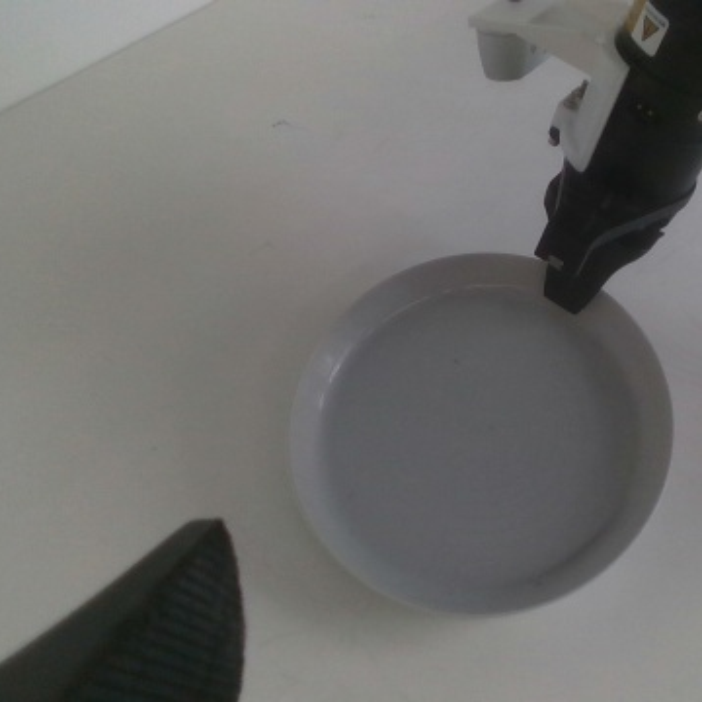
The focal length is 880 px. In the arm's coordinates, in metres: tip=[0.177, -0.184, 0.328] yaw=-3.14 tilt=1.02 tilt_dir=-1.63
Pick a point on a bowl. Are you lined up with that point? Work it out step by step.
Bowl: at (476, 429)
Going straight down, the gripper lands: below the image
Gap right in the image ≈ 0.016 m
Gap up in the image ≈ 0.206 m
Image right, in the arm's axes = (cos(yaw), sin(yaw)) = (cos(-3.14), sin(-3.14)) = (-1.000, -0.002)
Image up, in the arm's axes = (-sin(yaw), cos(yaw)) = (0.002, -1.000)
Move = gap right · image right + gap up · image up = 0.016 · (-1.000, -0.002) + 0.206 · (0.002, -1.000) = (-0.016, -0.206) m
Goal = tip + move = (0.177, -0.184) + (-0.016, -0.206) = (0.161, -0.390) m
Distance to move = √((-0.016)² + (-0.206)²) = 0.207 m
Lined up (within 0.02 m)? 0.207 ≥ 0.02, so no
